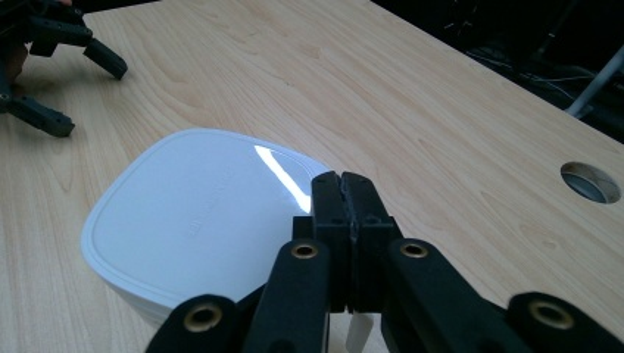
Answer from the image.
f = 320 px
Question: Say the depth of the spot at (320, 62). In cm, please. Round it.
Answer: About 40 cm

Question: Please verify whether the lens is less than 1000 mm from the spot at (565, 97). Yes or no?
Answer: No

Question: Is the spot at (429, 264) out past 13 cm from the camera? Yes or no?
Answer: No

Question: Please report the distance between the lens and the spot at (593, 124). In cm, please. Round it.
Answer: About 135 cm

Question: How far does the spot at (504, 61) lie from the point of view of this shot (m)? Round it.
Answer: About 1.64 m

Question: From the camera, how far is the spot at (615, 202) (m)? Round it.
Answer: About 0.28 m

